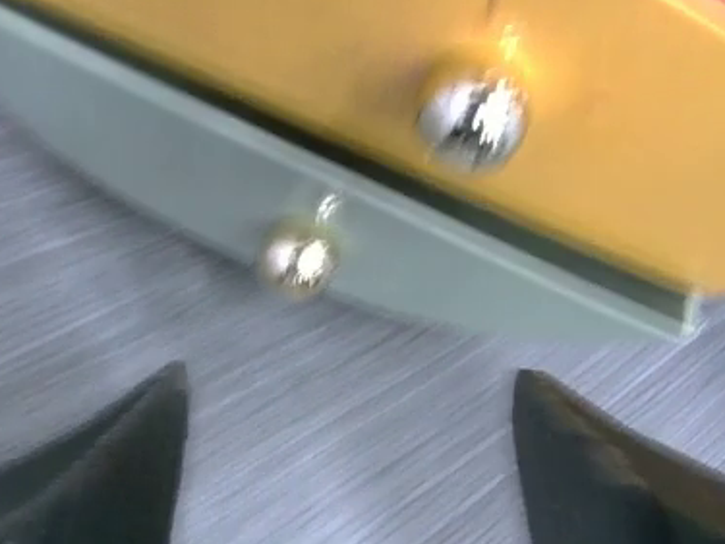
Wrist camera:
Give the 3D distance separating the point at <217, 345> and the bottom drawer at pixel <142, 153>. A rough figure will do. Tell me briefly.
About 8 centimetres apart.
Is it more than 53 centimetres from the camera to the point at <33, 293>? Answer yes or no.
No.
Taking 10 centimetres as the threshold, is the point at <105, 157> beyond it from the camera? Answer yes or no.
Yes.
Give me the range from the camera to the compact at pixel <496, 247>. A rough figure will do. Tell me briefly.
I can't find the compact in this picture.
